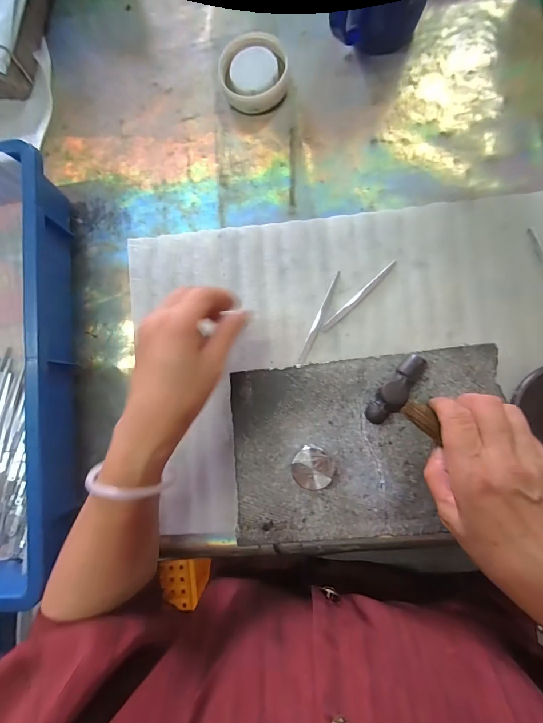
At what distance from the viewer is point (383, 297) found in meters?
0.355

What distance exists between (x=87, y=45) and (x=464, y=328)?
0.562m

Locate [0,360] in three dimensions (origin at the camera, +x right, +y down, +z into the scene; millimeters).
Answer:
(-305, -1, 387)

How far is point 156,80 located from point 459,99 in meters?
0.347

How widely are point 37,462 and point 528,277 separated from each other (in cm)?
49.5

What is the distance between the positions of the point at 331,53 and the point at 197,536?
21.74 inches

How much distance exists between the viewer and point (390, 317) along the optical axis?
35.3cm

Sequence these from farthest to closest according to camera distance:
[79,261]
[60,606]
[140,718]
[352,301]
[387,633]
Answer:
[79,261] > [352,301] > [60,606] > [387,633] > [140,718]

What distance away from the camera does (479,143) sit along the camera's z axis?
362mm

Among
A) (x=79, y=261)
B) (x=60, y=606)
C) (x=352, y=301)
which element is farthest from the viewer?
(x=79, y=261)

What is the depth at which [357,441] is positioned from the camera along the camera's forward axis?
0.961ft

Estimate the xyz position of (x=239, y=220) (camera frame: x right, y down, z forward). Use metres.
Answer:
(-0.035, -0.156, 0.380)

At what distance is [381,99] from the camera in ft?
1.244

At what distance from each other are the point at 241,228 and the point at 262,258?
0.141 ft

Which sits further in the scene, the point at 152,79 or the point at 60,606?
the point at 152,79

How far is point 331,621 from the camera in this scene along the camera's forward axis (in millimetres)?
240

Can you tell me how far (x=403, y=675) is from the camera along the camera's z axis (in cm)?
21.1

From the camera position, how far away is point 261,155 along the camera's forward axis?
1.260 feet

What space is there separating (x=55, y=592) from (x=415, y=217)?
1.526ft

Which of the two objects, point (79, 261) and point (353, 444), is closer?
point (353, 444)

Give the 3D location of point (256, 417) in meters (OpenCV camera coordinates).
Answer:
(-0.013, 0.050, 0.303)

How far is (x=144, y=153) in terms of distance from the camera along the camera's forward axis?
40.3cm

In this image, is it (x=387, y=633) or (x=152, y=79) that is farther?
(x=152, y=79)
